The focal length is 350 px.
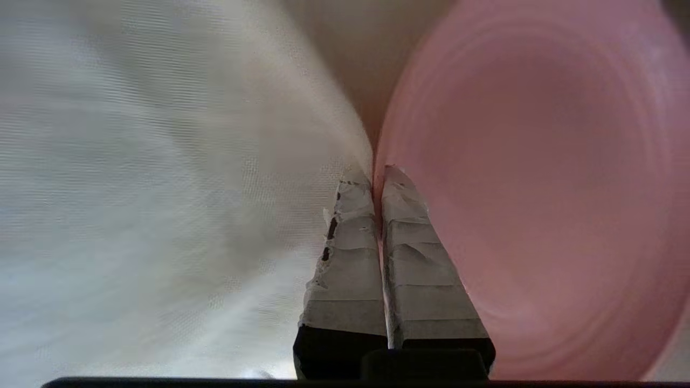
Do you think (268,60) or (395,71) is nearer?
(268,60)

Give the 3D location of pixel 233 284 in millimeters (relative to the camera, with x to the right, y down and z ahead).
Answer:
(-41, 32, 129)

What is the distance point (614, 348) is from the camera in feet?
0.611

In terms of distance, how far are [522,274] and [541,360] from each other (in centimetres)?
4.5

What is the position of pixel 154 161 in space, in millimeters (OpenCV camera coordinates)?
(-61, -12, 111)

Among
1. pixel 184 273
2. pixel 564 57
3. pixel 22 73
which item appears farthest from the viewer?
pixel 564 57

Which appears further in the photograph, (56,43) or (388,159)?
(388,159)

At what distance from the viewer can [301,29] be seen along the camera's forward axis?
4.45 inches

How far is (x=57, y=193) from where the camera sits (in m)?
0.101

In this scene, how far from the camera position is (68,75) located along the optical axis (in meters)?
0.097

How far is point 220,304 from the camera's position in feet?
0.427

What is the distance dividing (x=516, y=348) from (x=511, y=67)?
0.462 ft

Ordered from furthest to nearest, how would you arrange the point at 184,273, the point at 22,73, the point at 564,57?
the point at 564,57 > the point at 184,273 > the point at 22,73

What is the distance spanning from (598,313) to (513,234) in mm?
71

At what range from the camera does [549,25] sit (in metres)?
0.160

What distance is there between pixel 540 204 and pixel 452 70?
87 mm

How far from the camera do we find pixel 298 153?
0.384 ft

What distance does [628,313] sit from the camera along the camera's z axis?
191mm

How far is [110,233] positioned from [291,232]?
0.057m

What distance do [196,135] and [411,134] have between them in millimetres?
85

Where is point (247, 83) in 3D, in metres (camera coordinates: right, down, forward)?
(-0.031, -0.036, 0.110)

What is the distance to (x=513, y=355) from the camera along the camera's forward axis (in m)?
0.179

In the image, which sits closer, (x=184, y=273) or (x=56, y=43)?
(x=56, y=43)
